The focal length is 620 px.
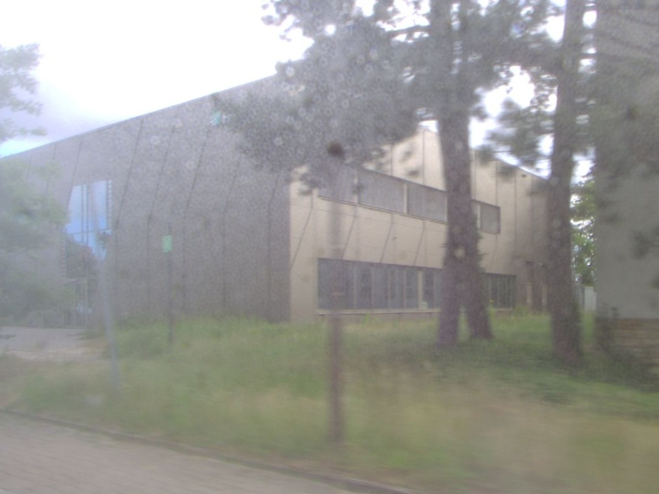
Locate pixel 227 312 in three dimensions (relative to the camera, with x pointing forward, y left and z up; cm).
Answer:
(2366, 376, -237)

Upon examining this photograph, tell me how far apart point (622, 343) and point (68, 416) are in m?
13.5

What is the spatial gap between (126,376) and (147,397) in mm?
812

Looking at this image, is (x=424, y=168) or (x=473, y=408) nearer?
(x=473, y=408)

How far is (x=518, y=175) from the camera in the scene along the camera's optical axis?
7393 millimetres

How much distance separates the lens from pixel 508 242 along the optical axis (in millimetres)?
38861

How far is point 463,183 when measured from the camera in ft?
45.3

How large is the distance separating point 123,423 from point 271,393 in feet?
5.49

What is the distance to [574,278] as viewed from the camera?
1325cm

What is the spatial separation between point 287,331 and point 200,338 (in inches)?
136

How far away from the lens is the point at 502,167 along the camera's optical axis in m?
7.41

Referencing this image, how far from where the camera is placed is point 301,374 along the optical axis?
932 cm

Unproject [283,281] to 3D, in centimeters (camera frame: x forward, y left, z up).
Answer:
(2460, 174, -134)

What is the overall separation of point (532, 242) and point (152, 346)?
30.6 metres

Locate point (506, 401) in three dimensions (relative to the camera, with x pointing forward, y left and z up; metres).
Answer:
(7.32, -2.18, -1.82)

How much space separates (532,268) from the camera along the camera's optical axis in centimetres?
4174

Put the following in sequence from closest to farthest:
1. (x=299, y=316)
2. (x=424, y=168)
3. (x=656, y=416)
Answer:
(x=656, y=416)
(x=424, y=168)
(x=299, y=316)

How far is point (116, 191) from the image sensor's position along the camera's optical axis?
32.9 m

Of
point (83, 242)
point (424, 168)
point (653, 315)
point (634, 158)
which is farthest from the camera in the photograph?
point (83, 242)

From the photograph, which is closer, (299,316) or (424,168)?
(424,168)

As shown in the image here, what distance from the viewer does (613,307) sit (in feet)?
52.2

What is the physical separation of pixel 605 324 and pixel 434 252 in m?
16.2

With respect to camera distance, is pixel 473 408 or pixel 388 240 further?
pixel 388 240
